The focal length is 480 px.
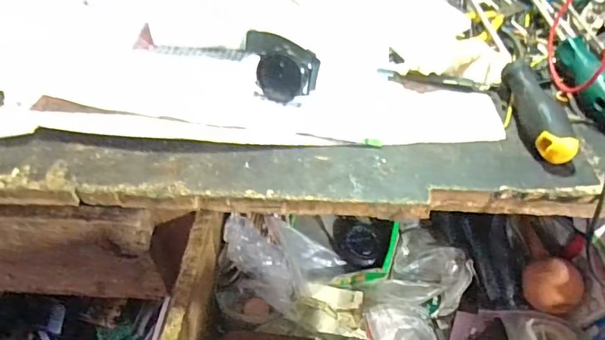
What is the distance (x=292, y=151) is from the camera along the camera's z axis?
0.359 metres

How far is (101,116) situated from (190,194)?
0.116 metres

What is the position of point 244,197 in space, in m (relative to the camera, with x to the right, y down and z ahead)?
(-0.040, 0.019, 0.330)

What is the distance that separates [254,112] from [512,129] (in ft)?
0.670

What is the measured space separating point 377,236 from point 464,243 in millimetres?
86

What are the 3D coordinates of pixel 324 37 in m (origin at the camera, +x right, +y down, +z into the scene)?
(0.020, -0.121, 0.437)

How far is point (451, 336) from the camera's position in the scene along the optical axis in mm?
466

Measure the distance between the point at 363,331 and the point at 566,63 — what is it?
0.293 meters

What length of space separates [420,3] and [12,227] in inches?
16.65

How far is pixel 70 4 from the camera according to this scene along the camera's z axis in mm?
512

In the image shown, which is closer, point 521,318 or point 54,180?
point 54,180

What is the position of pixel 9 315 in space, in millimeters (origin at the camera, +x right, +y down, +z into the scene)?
(-497, 248, 810)

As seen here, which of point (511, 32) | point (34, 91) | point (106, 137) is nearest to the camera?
point (106, 137)

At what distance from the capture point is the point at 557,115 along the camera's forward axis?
1.138 ft

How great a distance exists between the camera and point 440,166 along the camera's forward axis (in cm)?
35.0

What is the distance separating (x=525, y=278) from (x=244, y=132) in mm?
290

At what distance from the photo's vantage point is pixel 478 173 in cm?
34.6

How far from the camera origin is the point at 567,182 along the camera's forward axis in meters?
0.336

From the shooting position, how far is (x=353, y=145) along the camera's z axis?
0.363 meters

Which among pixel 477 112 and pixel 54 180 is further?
pixel 477 112

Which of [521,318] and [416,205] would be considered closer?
[416,205]

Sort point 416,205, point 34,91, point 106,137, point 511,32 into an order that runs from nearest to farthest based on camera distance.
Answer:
1. point 416,205
2. point 106,137
3. point 34,91
4. point 511,32

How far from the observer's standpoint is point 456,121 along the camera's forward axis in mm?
378
